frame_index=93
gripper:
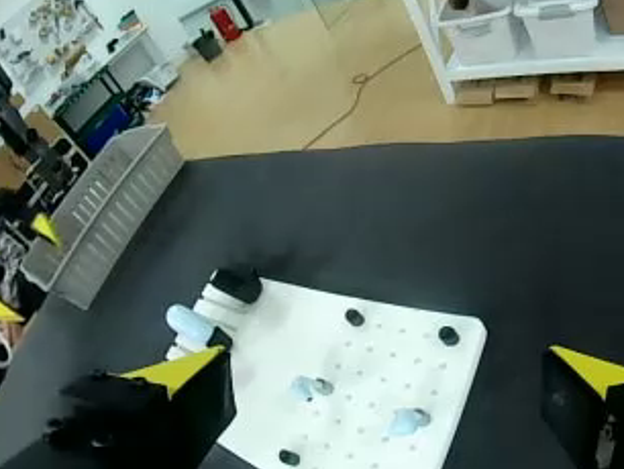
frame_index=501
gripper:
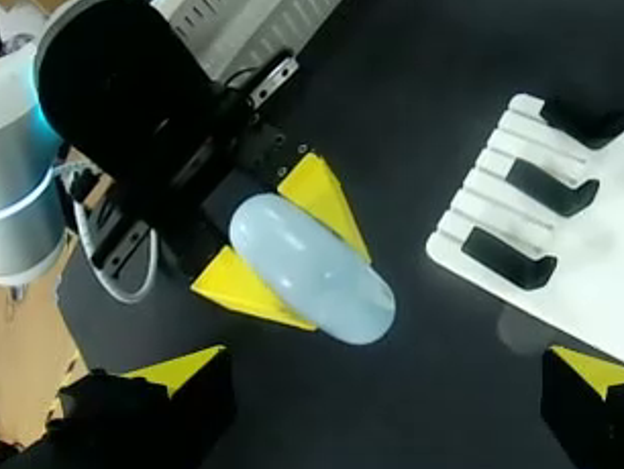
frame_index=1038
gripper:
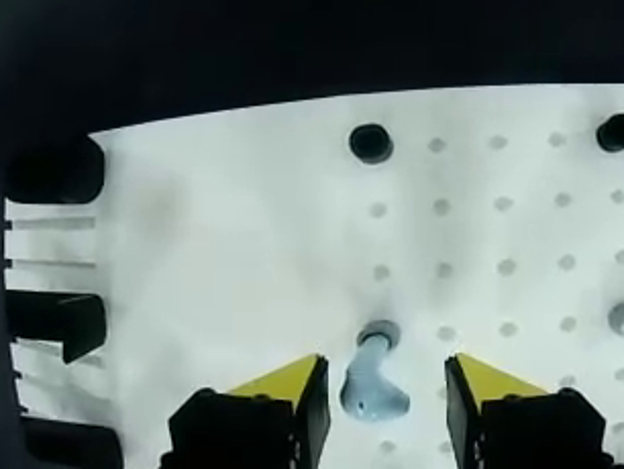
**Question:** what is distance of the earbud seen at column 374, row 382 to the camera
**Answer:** 10.2cm

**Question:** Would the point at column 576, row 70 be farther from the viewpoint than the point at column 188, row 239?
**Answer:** no

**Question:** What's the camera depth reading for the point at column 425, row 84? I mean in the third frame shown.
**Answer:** 13.5cm

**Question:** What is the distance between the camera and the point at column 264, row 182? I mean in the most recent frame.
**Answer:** 14.6cm

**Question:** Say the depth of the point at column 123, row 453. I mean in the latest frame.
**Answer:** 16.4cm

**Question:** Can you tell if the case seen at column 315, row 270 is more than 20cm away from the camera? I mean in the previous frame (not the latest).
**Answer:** no

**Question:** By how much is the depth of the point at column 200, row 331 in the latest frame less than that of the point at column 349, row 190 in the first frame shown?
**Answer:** 29.8cm

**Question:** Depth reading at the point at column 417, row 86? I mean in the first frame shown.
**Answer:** 195.0cm

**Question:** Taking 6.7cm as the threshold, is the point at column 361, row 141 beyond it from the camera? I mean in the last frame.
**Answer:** yes

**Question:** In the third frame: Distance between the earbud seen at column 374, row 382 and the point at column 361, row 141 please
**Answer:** 6.8cm

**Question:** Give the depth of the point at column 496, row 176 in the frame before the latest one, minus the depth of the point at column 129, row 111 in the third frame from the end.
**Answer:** -346.3cm

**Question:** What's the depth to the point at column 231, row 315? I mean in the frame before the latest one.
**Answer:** 39.3cm

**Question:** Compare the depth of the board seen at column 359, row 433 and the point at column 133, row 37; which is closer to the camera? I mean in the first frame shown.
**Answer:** the board seen at column 359, row 433

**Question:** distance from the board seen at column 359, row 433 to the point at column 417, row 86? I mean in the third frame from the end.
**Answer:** 193.7cm

